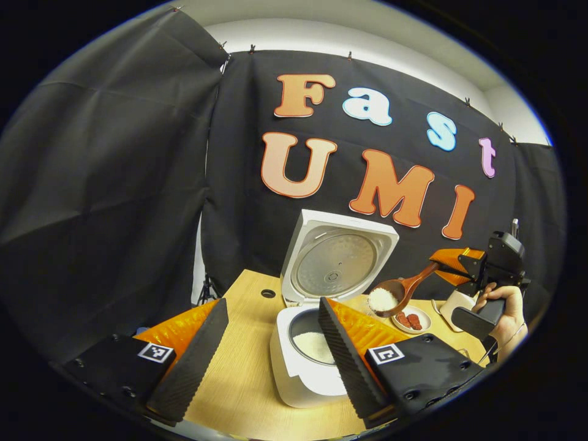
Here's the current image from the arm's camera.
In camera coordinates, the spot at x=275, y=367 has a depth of 11.4 in.
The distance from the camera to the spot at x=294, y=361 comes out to 9.9 in.
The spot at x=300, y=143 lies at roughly 30.9 in from the camera.
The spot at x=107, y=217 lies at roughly 14.7 in from the camera.
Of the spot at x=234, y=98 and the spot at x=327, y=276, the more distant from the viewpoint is the spot at x=234, y=98.
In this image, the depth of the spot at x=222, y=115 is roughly 30.7 in.
